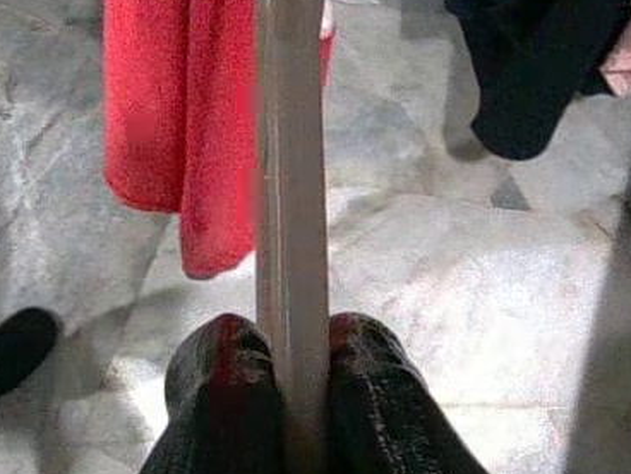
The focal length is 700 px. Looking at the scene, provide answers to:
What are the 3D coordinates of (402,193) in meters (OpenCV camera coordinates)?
(0.105, -0.052, 0.883)

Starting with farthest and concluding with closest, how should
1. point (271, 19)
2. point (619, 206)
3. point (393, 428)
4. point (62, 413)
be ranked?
point (619, 206)
point (62, 413)
point (271, 19)
point (393, 428)

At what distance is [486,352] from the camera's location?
0.806 meters

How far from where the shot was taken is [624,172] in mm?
933

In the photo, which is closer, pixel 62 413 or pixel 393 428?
pixel 393 428

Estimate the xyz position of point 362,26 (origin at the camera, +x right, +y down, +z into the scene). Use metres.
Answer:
(0.060, -0.283, 0.974)

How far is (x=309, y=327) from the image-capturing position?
0.080 metres

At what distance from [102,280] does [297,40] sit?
29.05 inches

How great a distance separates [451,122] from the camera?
0.934m

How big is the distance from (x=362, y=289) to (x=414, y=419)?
0.753 m

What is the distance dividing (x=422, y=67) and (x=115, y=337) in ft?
1.766

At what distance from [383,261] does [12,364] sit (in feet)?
1.444

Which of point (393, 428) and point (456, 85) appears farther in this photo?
point (456, 85)

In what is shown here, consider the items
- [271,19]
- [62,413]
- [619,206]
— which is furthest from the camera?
[619,206]

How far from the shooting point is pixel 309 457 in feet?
0.239

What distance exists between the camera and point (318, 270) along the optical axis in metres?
0.083

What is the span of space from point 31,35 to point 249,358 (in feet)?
3.147

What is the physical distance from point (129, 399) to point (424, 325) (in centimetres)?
34.7

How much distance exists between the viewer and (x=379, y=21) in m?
0.982

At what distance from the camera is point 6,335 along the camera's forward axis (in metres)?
0.709

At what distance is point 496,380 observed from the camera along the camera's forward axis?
79.3 centimetres

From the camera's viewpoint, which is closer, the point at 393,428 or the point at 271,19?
the point at 393,428

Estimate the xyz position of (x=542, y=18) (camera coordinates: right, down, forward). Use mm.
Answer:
(202, -196, 667)
